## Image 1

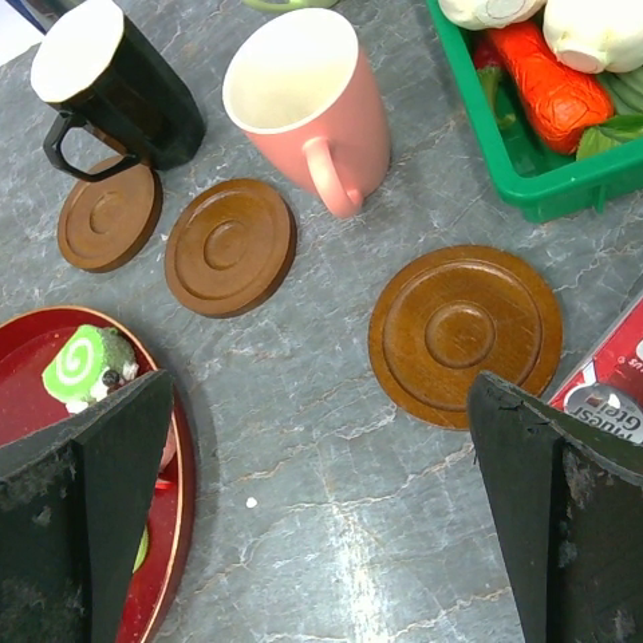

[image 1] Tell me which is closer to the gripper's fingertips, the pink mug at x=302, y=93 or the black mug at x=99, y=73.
pink mug

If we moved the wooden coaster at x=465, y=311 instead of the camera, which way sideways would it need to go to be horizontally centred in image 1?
left

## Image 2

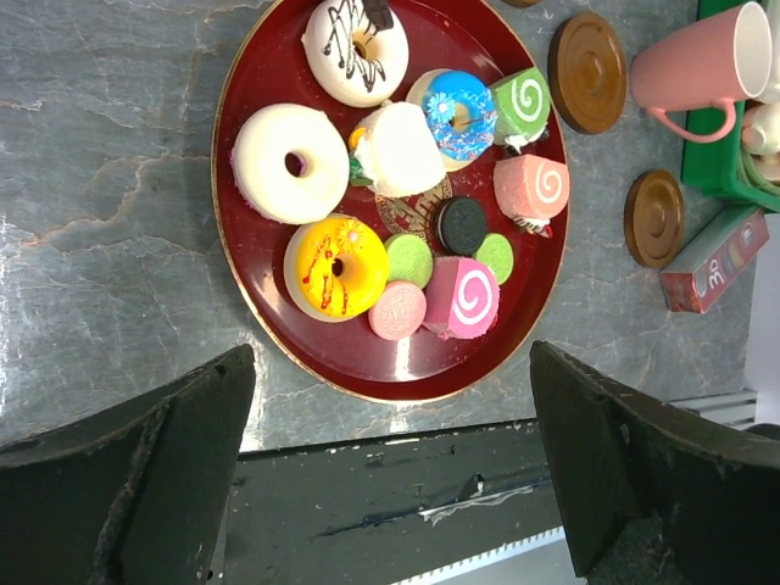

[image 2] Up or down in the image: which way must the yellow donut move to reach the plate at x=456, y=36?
up

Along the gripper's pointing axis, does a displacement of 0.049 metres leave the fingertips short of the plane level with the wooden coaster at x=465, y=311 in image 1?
yes

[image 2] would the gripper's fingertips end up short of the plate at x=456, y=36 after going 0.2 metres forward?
yes

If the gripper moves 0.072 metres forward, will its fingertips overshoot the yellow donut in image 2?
no

